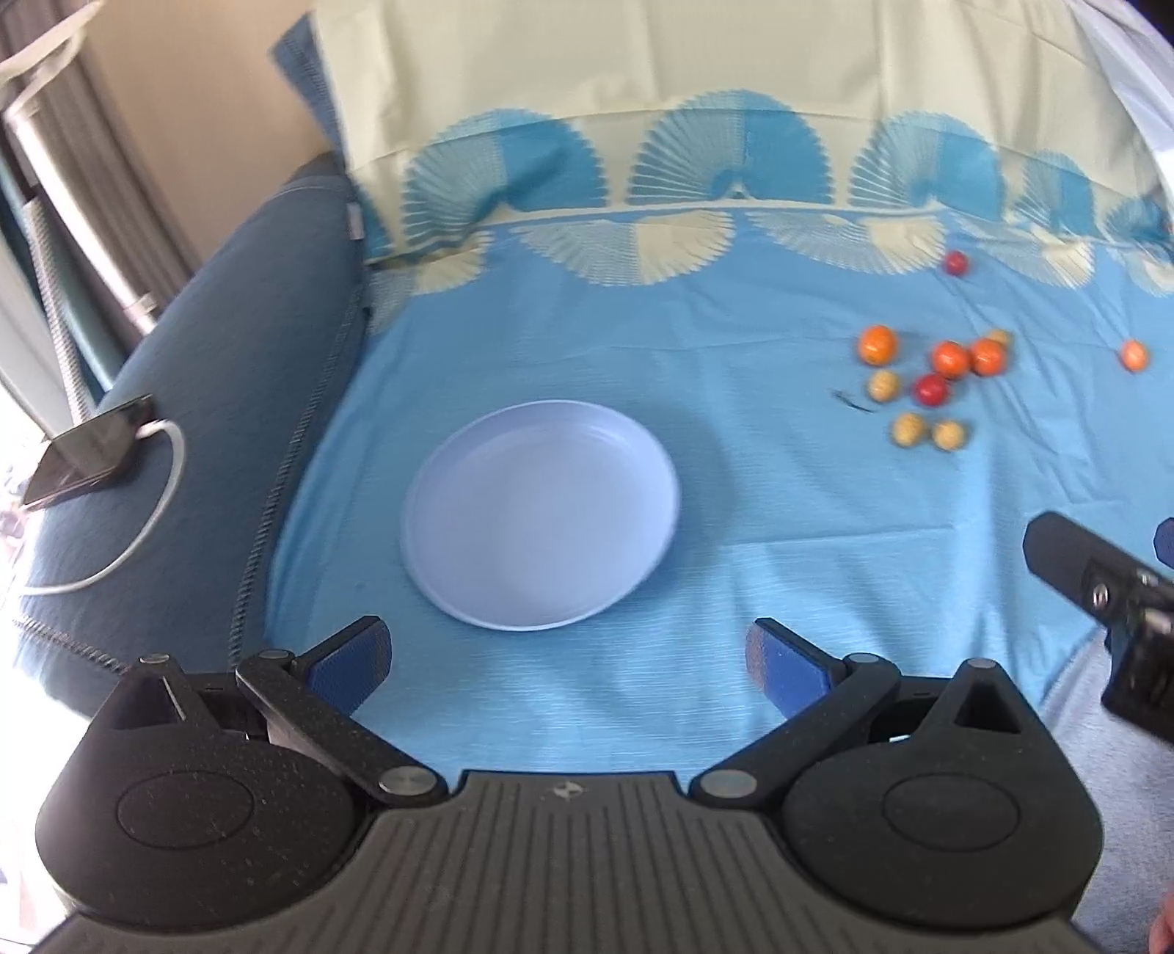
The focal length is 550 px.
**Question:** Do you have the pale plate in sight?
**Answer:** yep

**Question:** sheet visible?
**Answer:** yep

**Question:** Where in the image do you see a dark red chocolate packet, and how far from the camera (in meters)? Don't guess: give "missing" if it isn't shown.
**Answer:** missing

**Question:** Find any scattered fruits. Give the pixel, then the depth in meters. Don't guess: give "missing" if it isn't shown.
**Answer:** (x=947, y=360), 0.41 meters

